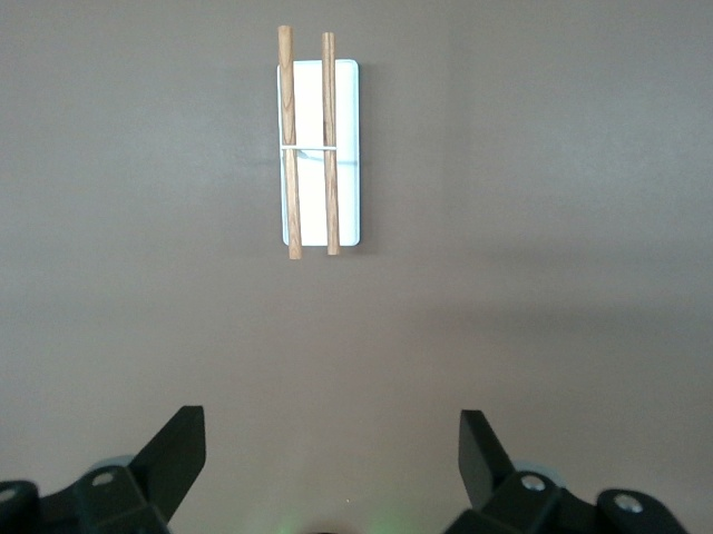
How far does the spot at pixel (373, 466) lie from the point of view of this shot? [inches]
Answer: 26 inches or so.
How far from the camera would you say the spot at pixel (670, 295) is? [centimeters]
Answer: Approximately 58 centimeters.
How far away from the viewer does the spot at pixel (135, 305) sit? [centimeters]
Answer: Roughly 63 centimeters.
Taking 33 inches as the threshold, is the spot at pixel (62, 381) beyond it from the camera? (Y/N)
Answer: N
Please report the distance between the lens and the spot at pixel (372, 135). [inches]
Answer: Roughly 22 inches.
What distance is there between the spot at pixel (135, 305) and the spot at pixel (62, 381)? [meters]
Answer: roughly 0.18 meters
